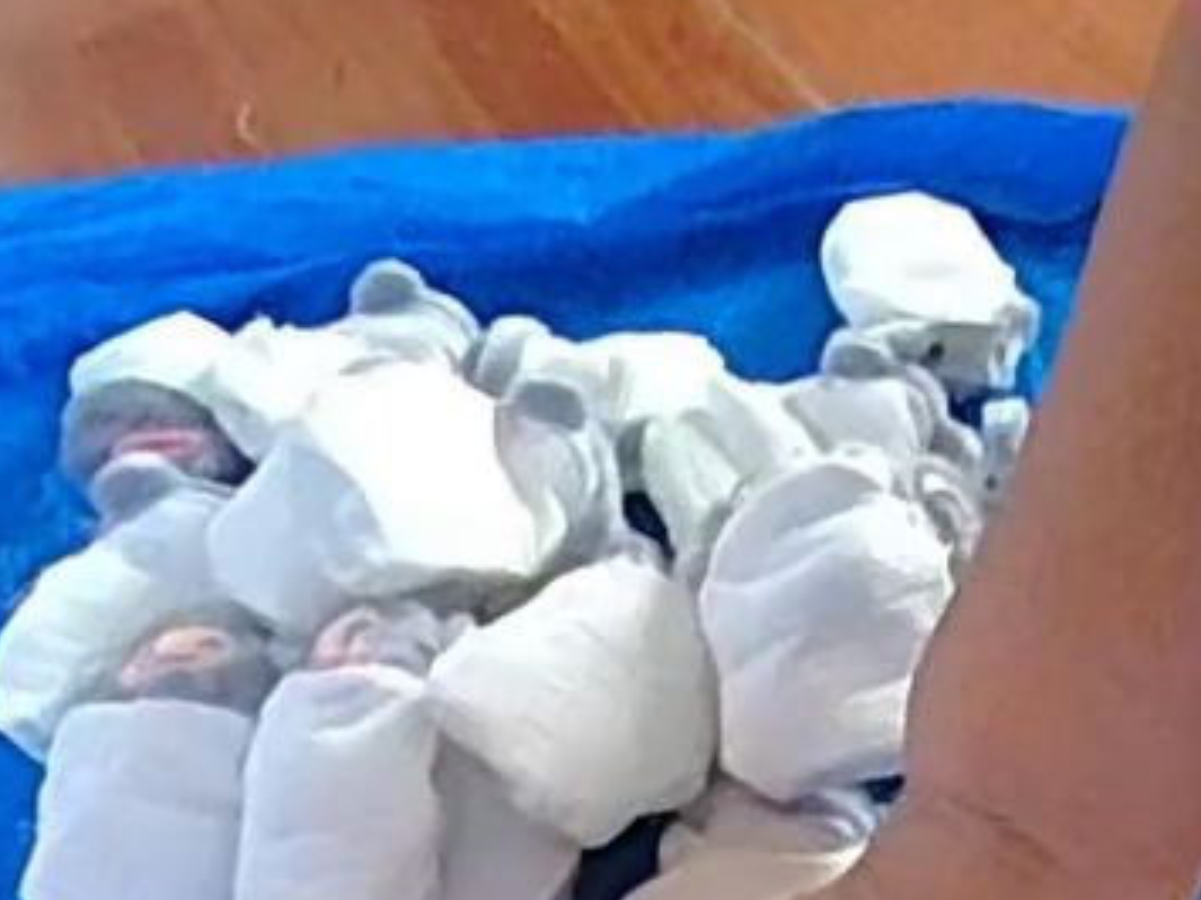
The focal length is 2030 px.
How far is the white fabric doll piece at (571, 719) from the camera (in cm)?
96.6
